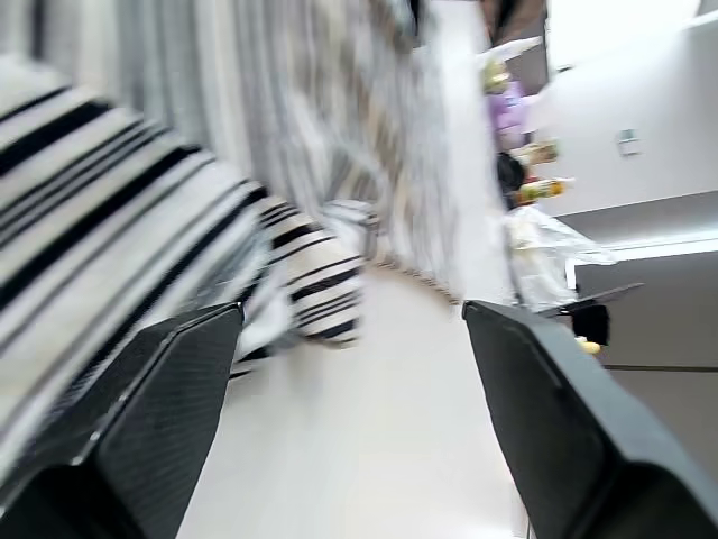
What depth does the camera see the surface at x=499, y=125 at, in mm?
817 mm.
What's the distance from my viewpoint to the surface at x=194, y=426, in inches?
2.9 in.
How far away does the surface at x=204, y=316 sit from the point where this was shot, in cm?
8.0 cm.
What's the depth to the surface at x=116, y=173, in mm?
90 mm.
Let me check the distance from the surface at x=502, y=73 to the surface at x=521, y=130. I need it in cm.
14.3 cm.
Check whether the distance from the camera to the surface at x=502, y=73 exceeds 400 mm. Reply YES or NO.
YES.
